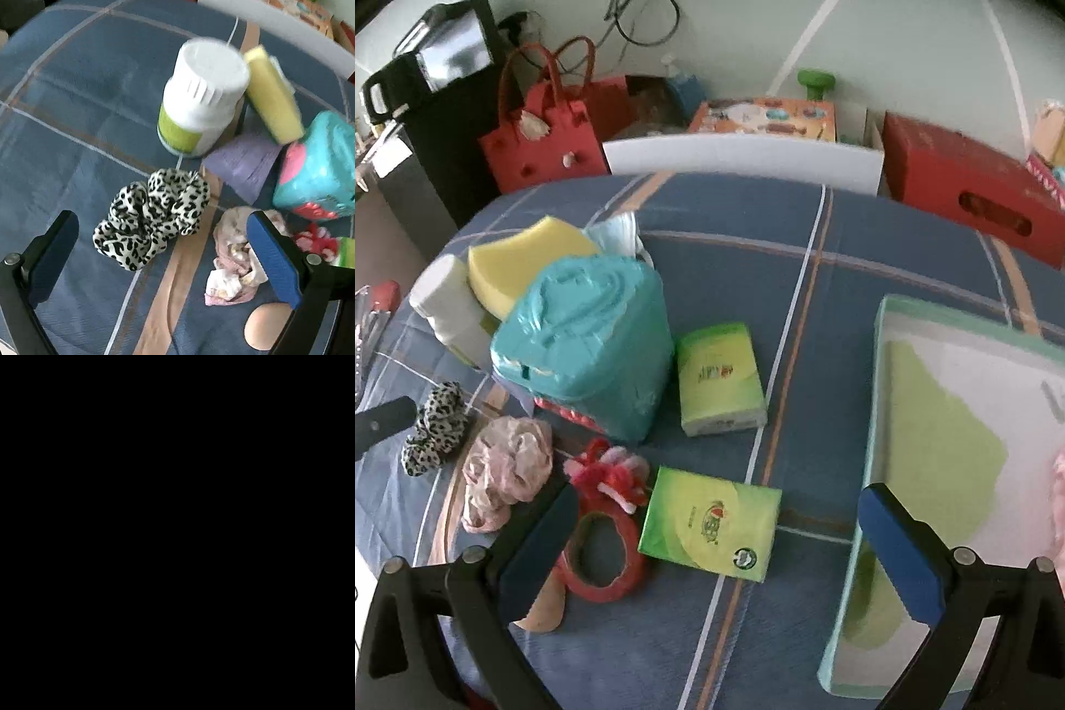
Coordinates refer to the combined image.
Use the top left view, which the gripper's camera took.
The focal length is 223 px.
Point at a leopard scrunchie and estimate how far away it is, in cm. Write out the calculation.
Pixel: (151, 218)
Opposite edges: (130, 183), (169, 241)
Apparent size = √((169 − 130)² + (241 − 183)²) = 70 px
Actual size ≈ 5.3 cm
Distance from the camera = focal length × actual size / apparent size = 223 × 5.3 / 70 = 16.9 cm
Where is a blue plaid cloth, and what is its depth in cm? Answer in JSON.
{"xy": [61, 128], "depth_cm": 20.4}
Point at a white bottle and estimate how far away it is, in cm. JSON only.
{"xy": [202, 99], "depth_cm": 13.6}
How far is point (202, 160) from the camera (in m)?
0.209
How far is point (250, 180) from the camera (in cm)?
19.2
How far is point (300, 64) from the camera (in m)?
0.313
